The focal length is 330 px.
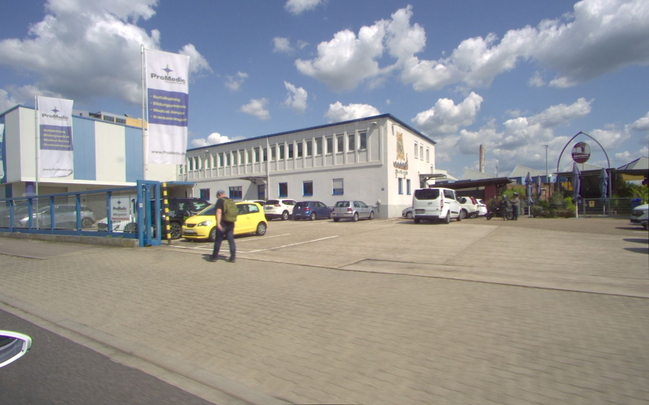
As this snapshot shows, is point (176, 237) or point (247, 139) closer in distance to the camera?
point (176, 237)

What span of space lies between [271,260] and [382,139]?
19668mm

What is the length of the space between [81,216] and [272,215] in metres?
13.3

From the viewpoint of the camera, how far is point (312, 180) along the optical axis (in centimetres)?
2948

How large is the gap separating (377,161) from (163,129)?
16988 mm

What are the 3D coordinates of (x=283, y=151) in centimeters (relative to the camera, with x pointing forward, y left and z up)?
(3224, 402, 535)

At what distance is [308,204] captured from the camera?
81.6 ft

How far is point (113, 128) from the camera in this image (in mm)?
36492

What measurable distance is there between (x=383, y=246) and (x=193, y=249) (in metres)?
5.86

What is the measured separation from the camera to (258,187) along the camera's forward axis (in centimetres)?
3330

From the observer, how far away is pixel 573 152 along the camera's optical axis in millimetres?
32192

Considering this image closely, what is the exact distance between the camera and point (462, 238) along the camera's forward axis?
12110 mm

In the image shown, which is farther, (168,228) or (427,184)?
(427,184)

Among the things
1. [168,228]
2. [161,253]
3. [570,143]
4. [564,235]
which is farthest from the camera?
[570,143]

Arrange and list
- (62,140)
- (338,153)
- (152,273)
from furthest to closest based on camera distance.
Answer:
(338,153)
(62,140)
(152,273)

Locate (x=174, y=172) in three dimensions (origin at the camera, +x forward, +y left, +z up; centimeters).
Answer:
(4250, 1930, 445)

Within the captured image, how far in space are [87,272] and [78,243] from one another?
21.1 ft

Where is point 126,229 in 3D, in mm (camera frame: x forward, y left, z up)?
(11803, 7065, -722)

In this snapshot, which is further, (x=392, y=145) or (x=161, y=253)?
(x=392, y=145)

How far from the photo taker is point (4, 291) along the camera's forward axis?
256 inches

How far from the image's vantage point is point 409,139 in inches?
1178

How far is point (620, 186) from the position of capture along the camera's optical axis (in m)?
36.3

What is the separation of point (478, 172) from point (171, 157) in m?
65.7
